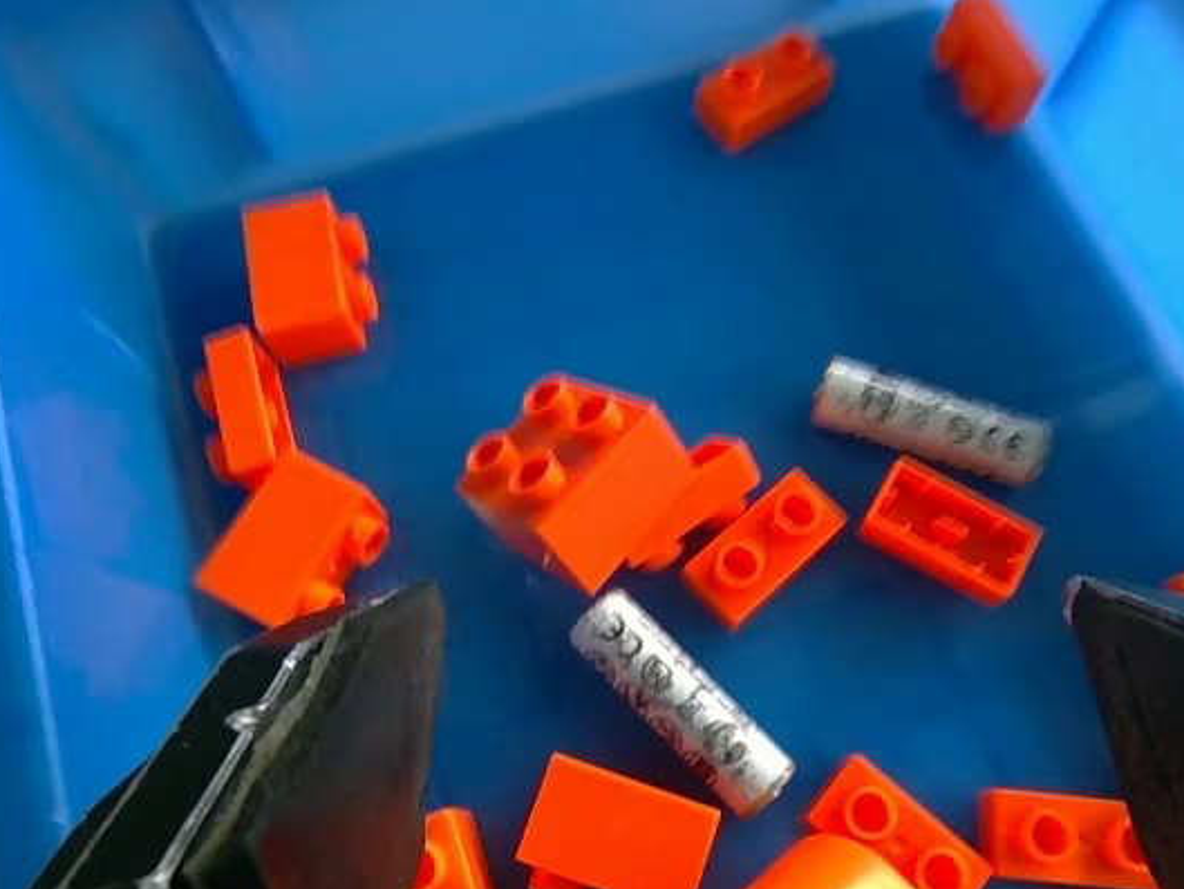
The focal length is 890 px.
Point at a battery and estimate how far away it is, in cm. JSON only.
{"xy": [645, 663], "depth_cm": 15.0}
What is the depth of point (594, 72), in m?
0.200
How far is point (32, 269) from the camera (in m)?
0.148
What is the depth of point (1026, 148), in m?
0.199
